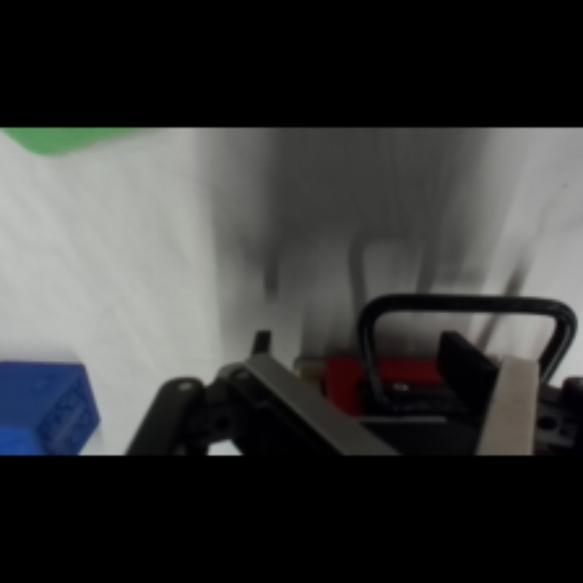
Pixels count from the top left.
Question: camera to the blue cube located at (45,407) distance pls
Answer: 7.4 inches.

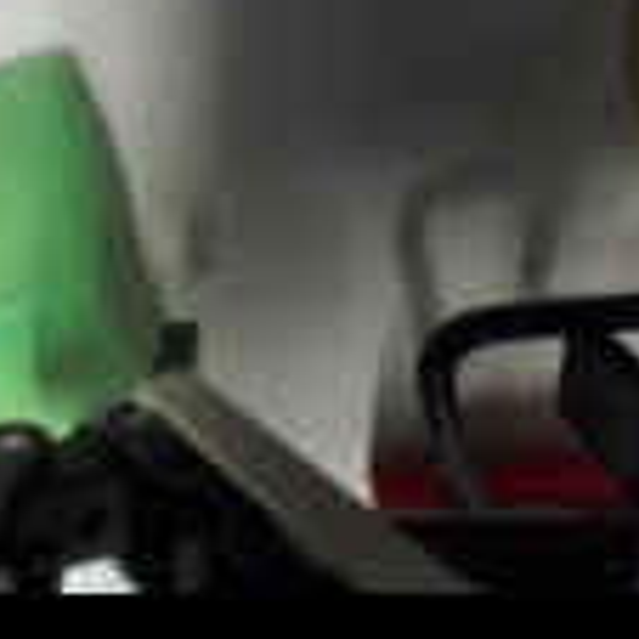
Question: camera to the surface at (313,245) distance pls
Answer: 7.3 inches.

